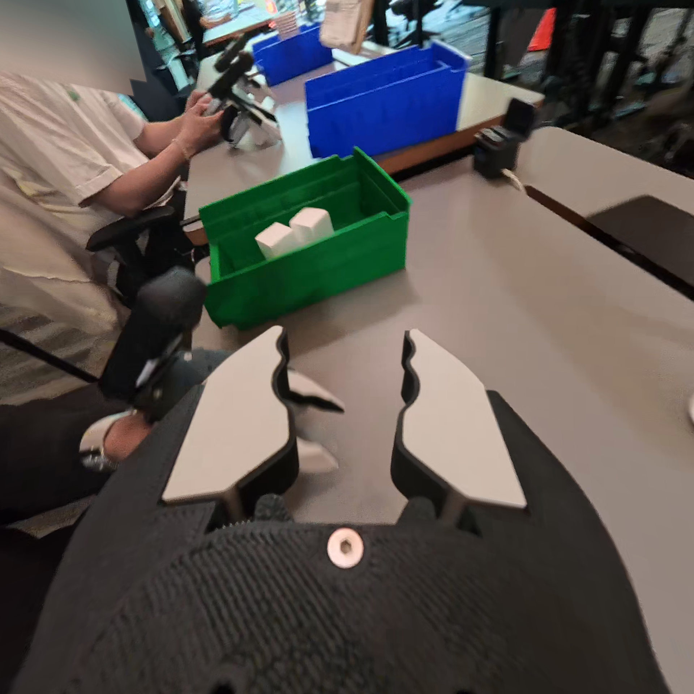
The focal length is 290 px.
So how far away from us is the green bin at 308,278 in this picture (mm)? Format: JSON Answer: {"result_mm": 386}
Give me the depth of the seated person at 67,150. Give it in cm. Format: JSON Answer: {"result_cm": 64.7}
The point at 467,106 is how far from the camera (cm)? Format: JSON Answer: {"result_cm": 62.2}
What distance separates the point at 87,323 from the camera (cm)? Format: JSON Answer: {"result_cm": 88.7}
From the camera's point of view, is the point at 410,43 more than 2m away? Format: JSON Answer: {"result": true}
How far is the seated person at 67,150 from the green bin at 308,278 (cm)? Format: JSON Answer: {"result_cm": 71.5}
